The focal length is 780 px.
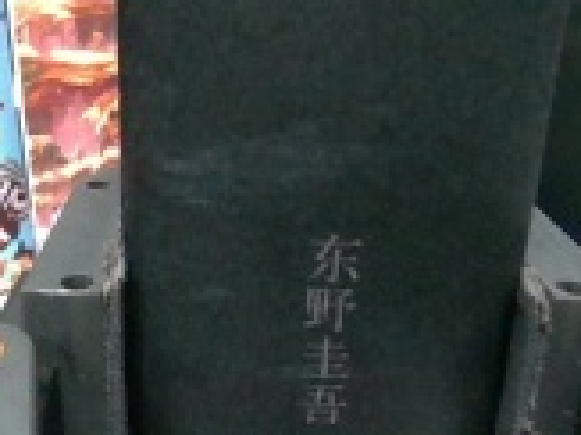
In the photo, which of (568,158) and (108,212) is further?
(568,158)

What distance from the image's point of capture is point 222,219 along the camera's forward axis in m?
0.075

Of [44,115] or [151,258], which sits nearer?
[151,258]

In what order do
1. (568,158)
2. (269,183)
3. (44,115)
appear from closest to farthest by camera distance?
(269,183), (44,115), (568,158)

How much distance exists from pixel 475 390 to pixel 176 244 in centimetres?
3.5

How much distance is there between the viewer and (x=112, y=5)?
0.359 metres

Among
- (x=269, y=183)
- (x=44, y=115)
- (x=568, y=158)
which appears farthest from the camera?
(x=568, y=158)

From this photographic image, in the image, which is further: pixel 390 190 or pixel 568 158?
pixel 568 158

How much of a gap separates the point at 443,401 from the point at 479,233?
19 mm

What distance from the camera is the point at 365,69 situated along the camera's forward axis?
0.230ft

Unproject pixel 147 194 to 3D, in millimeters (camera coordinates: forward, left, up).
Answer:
(76, 14, 2)

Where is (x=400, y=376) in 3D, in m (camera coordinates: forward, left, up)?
(0.081, -0.011, -0.016)

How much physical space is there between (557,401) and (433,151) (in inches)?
1.16

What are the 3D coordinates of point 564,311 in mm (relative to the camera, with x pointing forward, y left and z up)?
(78, -26, -9)

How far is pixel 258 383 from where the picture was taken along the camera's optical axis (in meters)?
0.080

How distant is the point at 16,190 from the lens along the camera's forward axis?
40.6cm

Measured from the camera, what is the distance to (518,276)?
0.082m

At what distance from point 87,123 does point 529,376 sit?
1.020 feet

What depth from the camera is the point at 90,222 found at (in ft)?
0.294

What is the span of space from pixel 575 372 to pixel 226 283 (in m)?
0.036

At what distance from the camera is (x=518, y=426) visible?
0.273ft

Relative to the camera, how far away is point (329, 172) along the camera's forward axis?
73 millimetres
